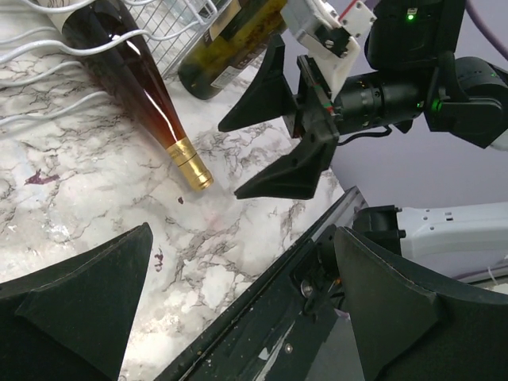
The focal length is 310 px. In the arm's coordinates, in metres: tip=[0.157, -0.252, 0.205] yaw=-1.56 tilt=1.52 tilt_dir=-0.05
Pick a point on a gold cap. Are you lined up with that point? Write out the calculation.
Gold cap: pixel (182, 152)
Spot straight below the gripper: (88, 312)
Gap right in the picture ≈ 0.037 m
Gap up in the picture ≈ 0.177 m
Picture right, in the arm's axes = (cos(yaw), sin(yaw)) = (cos(-1.56), sin(-1.56)) = (0.011, -1.000)
Picture up, in the arm's axes = (-sin(yaw), cos(yaw)) = (1.000, 0.011)
Move = gap right × picture right + gap up × picture up = 0.037 × (0.011, -1.000) + 0.177 × (1.000, 0.011) = (0.177, -0.035) m
New position = tip + move = (0.157, -0.252) + (0.177, -0.035) = (0.334, -0.287) m
Length of the move = √(0.177² + (-0.035)²) = 0.180 m
Lined up (within 0.02 m)? 0.180 ≥ 0.02, so no
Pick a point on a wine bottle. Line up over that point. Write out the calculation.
Wine bottle: pixel (124, 69)
Spot straight below the gripper: (88, 312)
Gap right in the picture ≈ -0.055 m (as if seen from straight overhead; perspective puts the point's pixel right of the landing spot)
Gap up in the picture ≈ 0.231 m
Picture right, in the arm's axes = (cos(yaw), sin(yaw)) = (cos(-1.56), sin(-1.56)) = (0.011, -1.000)
Picture up, in the arm's axes = (-sin(yaw), cos(yaw)) = (1.000, 0.011)
Move = gap right × picture right + gap up × picture up = -0.055 × (0.011, -1.000) + 0.231 × (1.000, 0.011) = (0.230, 0.058) m
New position = tip + move = (0.157, -0.252) + (0.230, 0.058) = (0.387, -0.194) m
Length of the move = √(0.230² + 0.058²) = 0.237 m
Lined up before the move (within 0.02 m)? 0.237 ≥ 0.02, so no
